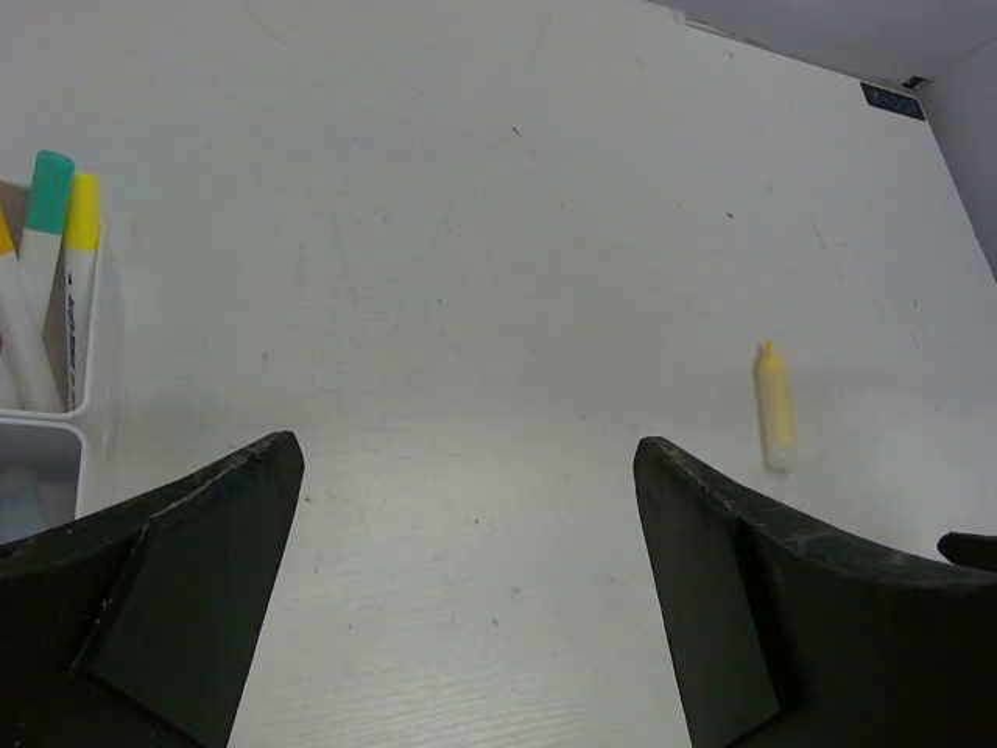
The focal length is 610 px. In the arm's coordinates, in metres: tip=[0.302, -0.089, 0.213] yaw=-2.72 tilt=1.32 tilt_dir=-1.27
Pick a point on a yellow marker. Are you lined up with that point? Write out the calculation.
Yellow marker: at (776, 421)
Where the gripper would land, going straight down: (323, 549)
Gap right in the image ~ 0.321 m
Gap up in the image ~ 0.110 m
Image right, in the arm's axes = (cos(yaw), sin(yaw)) = (cos(-2.72), sin(-2.72)) = (-0.912, -0.409)
Image up, in the arm's axes = (-sin(yaw), cos(yaw)) = (0.409, -0.912)
Move = gap right * image right + gap up * image up = 0.321 * (-0.912, -0.409) + 0.110 * (0.409, -0.912) = (-0.248, -0.232) m
Goal = tip + move = (0.302, -0.089) + (-0.248, -0.232) = (0.054, -0.321) m
Distance to move = sqrt((-0.248)**2 + (-0.232)**2) = 0.340 m
Lined up (within 0.02 m)? 0.340 >= 0.02, so no
